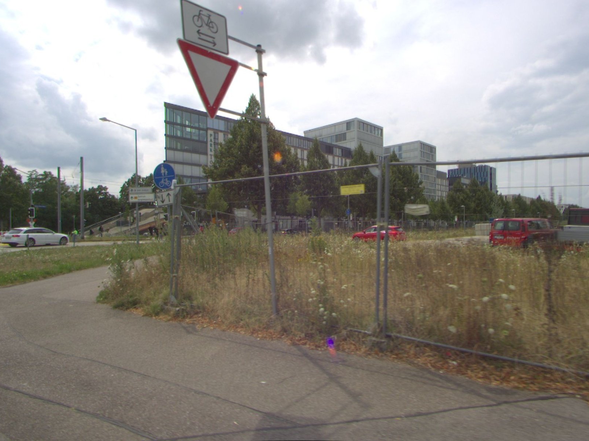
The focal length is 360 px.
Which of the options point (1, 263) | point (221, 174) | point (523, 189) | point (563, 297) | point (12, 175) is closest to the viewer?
point (523, 189)

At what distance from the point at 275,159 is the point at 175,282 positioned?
29756 mm

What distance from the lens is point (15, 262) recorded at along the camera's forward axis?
533 inches

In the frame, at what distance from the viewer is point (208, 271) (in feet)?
22.4

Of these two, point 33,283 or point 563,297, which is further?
point 33,283

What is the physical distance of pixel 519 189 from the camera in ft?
10.7

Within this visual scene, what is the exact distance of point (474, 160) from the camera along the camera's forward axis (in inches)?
135

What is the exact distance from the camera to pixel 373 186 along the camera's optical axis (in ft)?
165

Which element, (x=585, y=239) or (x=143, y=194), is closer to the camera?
(x=585, y=239)

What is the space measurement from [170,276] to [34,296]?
428 cm

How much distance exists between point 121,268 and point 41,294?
10.3 ft

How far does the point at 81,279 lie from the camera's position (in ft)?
34.2

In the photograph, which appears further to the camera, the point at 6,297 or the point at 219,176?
the point at 219,176

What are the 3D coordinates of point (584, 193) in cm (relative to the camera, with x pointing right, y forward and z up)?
(240, 296, 22)

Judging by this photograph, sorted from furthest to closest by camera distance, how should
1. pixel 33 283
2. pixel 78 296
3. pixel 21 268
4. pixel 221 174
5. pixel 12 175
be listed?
1. pixel 12 175
2. pixel 221 174
3. pixel 21 268
4. pixel 33 283
5. pixel 78 296

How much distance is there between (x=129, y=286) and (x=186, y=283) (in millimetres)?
1426

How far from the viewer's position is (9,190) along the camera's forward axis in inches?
2333

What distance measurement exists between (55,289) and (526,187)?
9720 mm

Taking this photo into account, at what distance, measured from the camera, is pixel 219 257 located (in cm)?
761

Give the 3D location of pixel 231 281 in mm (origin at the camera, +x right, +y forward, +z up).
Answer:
(-1171, 6736, -1092)

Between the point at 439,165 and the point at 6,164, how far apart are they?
7338 centimetres

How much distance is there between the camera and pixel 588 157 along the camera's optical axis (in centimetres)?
296

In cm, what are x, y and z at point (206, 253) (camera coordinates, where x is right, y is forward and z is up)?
(-165, 677, -60)
